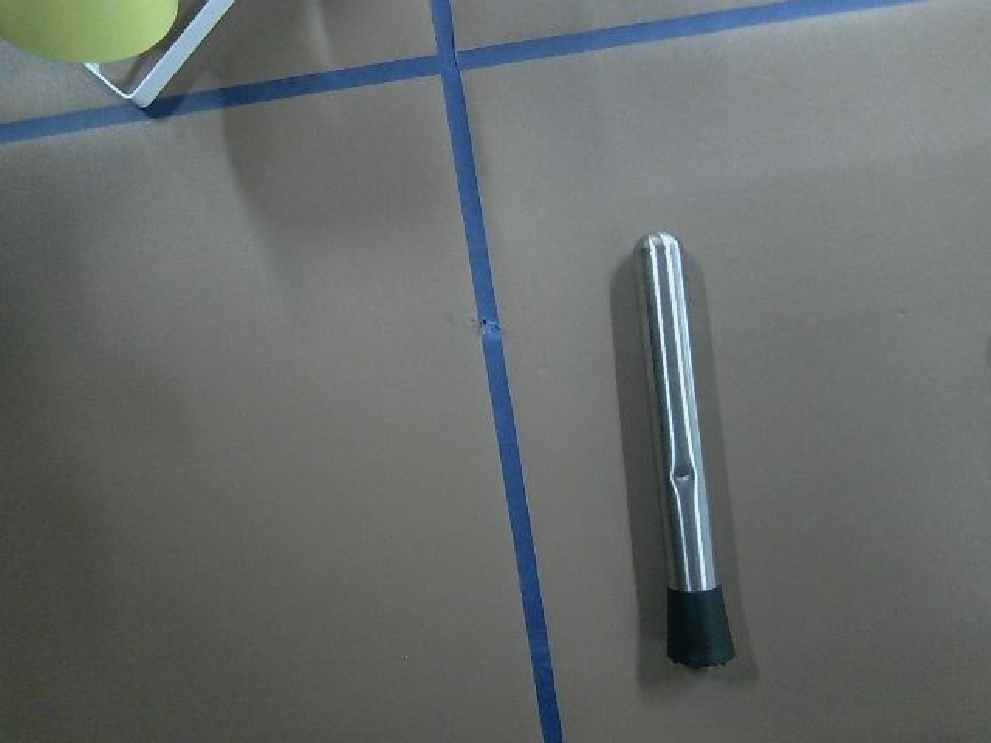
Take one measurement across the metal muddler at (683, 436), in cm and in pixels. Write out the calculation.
True span ≈ 20.6 cm
Endpoints: (668, 233), (701, 665)
Span in the image = √((701 - 668)² + (665 - 233)²) = 433 px
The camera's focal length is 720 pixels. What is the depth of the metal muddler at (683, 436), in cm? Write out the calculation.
Depth = focal length × true span / span in the image = 720 × 20.6 / 433 = 34.3 cm
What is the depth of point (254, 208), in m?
0.36
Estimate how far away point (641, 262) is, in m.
0.35
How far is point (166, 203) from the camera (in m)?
0.36
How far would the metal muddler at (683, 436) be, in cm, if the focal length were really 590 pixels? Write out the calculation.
Depth = focal length × true span / span in the image = 590 × 20.6 / 433 = 28.1 cm
